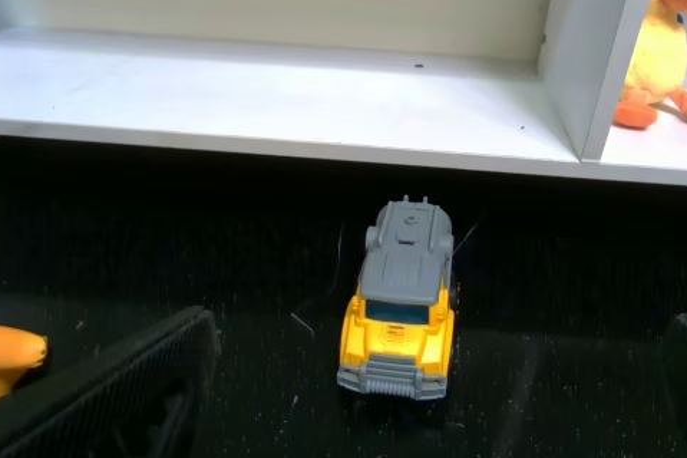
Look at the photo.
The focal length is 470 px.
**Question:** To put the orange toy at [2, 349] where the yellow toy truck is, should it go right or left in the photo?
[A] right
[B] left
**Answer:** A

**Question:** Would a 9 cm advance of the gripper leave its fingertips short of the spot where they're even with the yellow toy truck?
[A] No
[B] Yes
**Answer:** B

